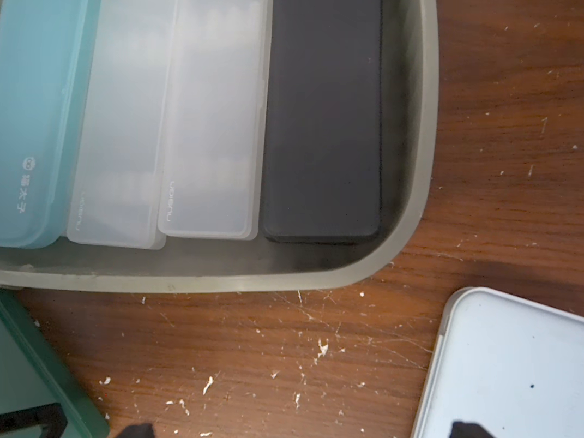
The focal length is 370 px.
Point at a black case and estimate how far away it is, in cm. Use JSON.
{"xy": [322, 164], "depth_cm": 22.5}
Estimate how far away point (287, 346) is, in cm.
26.1
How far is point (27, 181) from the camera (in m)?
0.27
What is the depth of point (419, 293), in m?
0.25
